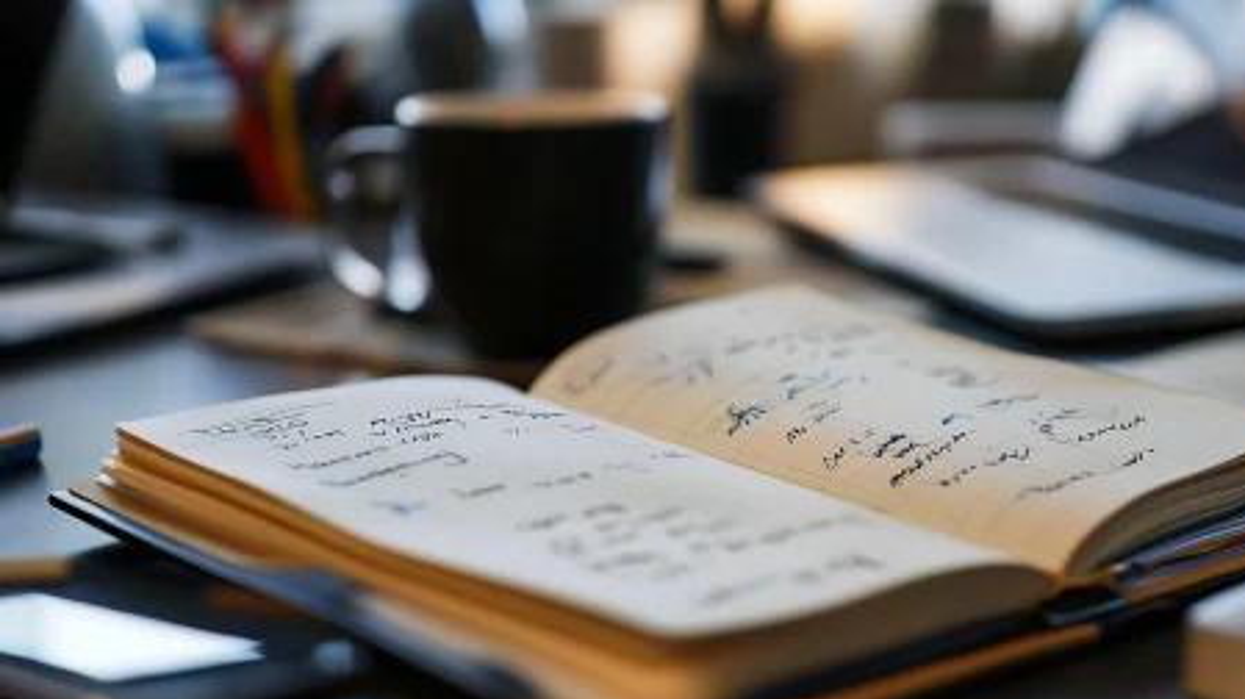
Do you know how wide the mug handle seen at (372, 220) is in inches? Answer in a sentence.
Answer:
The estimated width of the mug handle seen at (372, 220) is 1.0 in.
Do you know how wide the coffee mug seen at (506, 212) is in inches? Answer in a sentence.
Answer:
The estimated width of the coffee mug seen at (506, 212) is 3.5 in.
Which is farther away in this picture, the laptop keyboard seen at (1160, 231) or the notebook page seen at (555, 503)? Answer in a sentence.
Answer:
When the laptop keyboard seen at (1160, 231) and the notebook page seen at (555, 503) are compared by camera distance, the farther is the laptop keyboard.
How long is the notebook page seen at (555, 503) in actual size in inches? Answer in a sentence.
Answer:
Measured end to end, the notebook page seen at (555, 503) is approximately 8.7 in.
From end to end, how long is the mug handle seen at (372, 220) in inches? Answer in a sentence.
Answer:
Judging from the image, the mug handle seen at (372, 220) is about 2.8 in long.
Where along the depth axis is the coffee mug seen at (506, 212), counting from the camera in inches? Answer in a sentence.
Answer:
Along the camera's viewing axis, the coffee mug seen at (506, 212) is 31.4 in out.
